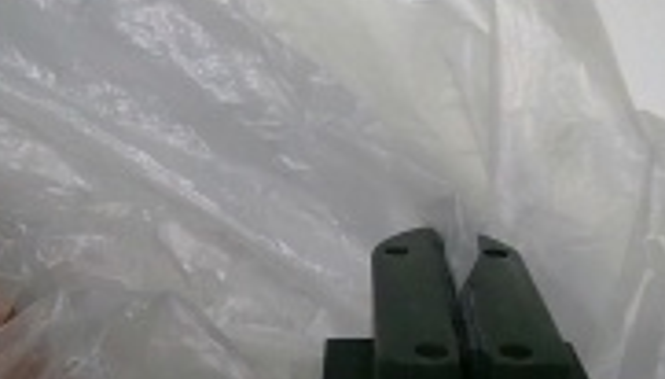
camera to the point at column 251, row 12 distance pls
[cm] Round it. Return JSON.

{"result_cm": 19}

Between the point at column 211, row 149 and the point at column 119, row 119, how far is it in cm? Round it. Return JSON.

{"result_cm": 2}

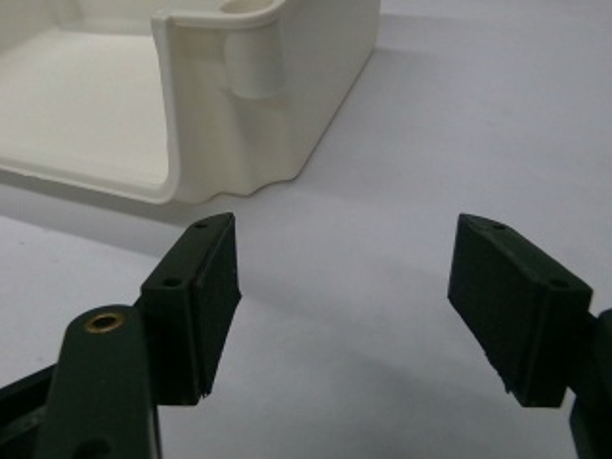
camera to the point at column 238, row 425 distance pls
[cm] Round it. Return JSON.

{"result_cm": 12}

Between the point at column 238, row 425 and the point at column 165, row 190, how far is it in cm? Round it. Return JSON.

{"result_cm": 8}

